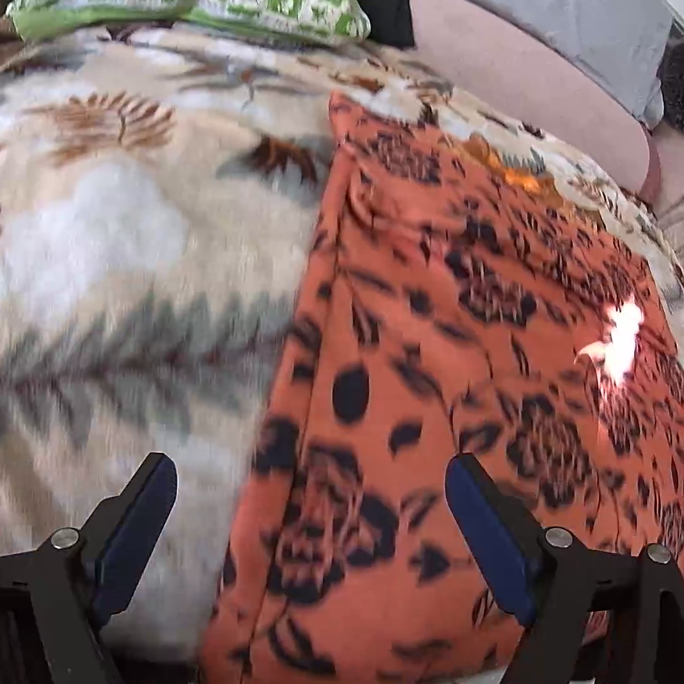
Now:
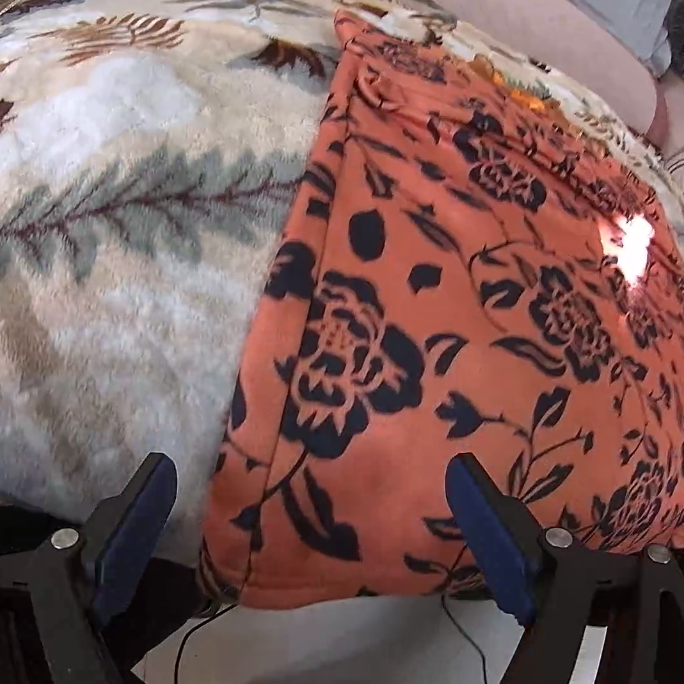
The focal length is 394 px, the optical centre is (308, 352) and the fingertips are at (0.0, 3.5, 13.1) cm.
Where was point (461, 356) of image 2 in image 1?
[435, 509]
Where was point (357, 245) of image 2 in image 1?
[340, 407]
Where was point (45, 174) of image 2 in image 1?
[34, 316]
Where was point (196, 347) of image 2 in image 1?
[189, 517]
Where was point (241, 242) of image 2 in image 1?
[228, 411]
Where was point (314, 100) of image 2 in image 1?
[304, 218]
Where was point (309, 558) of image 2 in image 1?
[292, 678]
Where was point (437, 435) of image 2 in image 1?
[407, 581]
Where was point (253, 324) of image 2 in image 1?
[241, 498]
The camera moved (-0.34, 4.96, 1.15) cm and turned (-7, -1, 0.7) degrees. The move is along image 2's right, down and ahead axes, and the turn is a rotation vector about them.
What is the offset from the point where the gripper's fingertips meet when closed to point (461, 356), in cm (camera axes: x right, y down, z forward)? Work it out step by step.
In image 1: (435, 509)
Lens distortion: too large to triangulate
Estimated depth ≈ 15.8 cm
Right of the camera ≈ 6.5 cm
Down from the camera ≈ 0.2 cm
From the fingertips = (right, down, depth) − fingertips = (6.5, 0.2, 15.8) − (0.0, 3.5, 13.1) = (6.5, -3.3, 2.7) cm
If I closed now, would that point be between the fingertips? no
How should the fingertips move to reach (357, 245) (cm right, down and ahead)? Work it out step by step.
In image 1: (340, 407)
Lens distortion: small
Corrected for the turn = (340, 407) rotated by (7, 1, -0.7) degrees = (347, 358)
Shift in y = 358 − 245 = 113 px
Pixels from centre = 358 − 352 = 6 px
Depth = (focal length × move down − pixels from centre × move ahead) / shift = (394 × 4.96 − 6 × 1.15) / 113 = (1954.24 − 6.9) / 113 = 1947.34 / 113 = 17.2 cm
Right of the camera = (x − centre x) × depth / focal length = (357 − 308) × 17.2 / 394 = 2.1 cm
Down from the camera = (y − centre y) × depth / focal length = (245 − 352) × 17.2 / 394 = -4.7 cm
From the fingertips = (right, down, depth) − fingertips = (2.1, -4.7, 17.2) − (0.0, 3.5, 13.1) = (2.1, -8.2, 4.1) cm
If I closed now, would that point be between the fingertips? no
